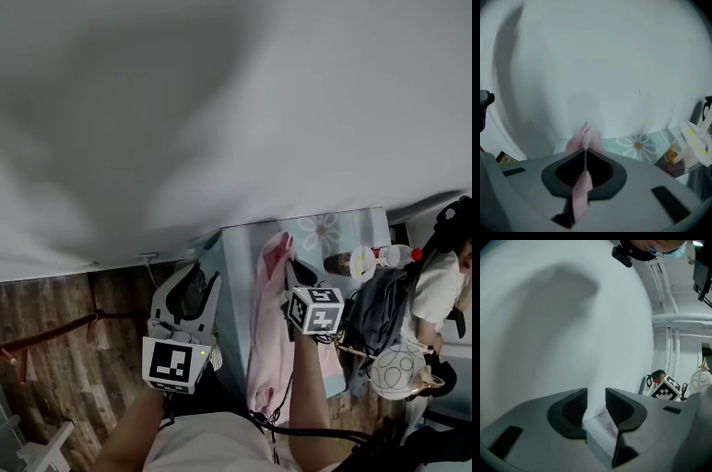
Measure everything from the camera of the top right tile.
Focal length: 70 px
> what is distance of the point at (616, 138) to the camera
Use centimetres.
About 25.2 cm
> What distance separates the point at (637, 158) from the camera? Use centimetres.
About 19.4 cm
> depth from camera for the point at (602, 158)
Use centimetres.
About 7.1 cm
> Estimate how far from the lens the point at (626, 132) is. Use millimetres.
About 245 mm
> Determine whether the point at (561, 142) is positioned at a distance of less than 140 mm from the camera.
No
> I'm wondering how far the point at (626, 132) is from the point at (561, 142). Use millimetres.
About 246 mm
